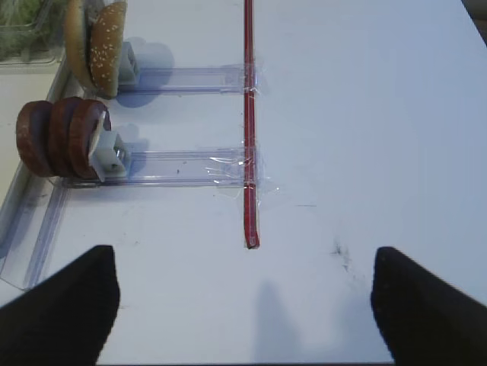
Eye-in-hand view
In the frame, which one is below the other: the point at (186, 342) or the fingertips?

the point at (186, 342)

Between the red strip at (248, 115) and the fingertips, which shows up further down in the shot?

the fingertips

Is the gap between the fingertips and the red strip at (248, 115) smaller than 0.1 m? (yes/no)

no

